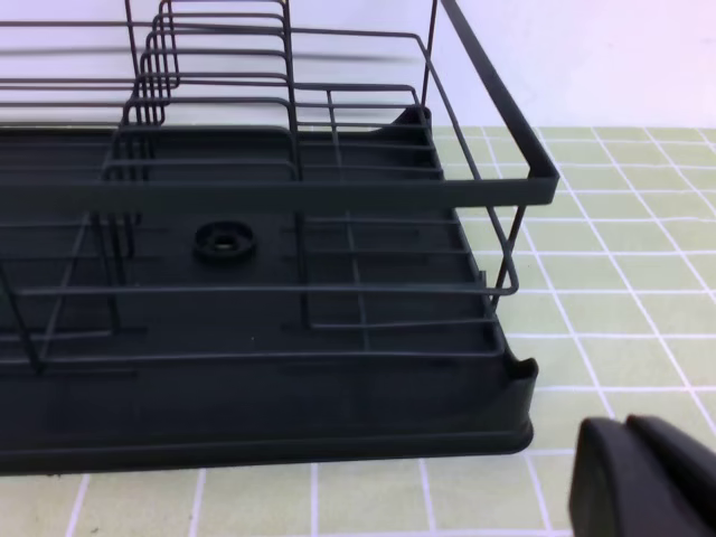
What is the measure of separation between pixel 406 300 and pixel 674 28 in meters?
0.370

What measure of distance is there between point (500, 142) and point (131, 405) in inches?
16.04

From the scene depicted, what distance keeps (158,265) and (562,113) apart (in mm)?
400

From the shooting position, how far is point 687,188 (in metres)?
0.562

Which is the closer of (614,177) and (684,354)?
(684,354)

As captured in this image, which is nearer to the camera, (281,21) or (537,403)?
(537,403)

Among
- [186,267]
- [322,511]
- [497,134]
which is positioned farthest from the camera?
[497,134]

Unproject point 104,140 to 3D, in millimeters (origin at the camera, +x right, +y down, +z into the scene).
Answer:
(-197, -121, 558)

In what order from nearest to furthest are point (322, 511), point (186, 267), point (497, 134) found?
1. point (322, 511)
2. point (186, 267)
3. point (497, 134)

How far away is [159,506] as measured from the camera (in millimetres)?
309

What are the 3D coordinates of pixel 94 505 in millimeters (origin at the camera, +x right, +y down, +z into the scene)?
(-113, 97, 309)

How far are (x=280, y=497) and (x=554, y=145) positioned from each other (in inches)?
16.48

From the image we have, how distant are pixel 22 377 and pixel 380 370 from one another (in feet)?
0.609

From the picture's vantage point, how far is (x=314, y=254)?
0.445 m

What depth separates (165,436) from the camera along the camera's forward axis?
33.0cm

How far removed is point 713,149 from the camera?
0.619 meters

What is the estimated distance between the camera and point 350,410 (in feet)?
1.139

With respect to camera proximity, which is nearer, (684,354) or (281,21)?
(684,354)

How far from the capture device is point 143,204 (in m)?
0.266

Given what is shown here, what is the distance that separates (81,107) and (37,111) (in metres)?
0.034

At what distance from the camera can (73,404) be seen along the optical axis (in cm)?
34.2

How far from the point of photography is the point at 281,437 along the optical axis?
334mm

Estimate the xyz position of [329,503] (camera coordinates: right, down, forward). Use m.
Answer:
(-0.008, 0.099, 0.315)
